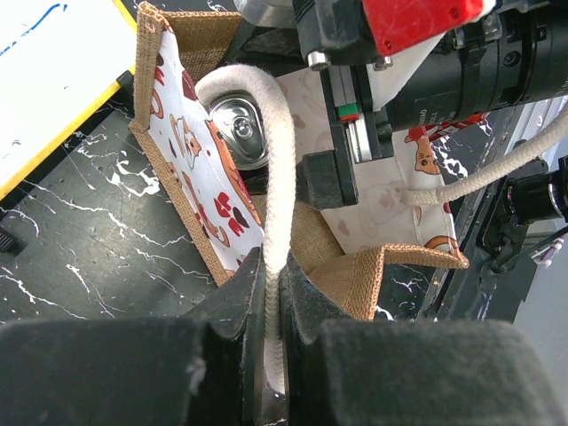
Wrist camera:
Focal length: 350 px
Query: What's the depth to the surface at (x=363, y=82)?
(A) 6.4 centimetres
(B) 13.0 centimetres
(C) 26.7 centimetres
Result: (B)
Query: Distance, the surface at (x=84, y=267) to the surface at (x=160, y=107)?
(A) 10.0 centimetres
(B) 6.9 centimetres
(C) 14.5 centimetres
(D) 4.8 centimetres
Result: (C)
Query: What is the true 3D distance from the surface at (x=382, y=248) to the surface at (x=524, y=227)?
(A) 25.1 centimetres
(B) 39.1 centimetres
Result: (B)
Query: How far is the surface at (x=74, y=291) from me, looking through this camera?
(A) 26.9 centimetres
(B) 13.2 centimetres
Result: (A)
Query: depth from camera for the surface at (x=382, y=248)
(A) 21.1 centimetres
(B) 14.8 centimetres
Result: (A)
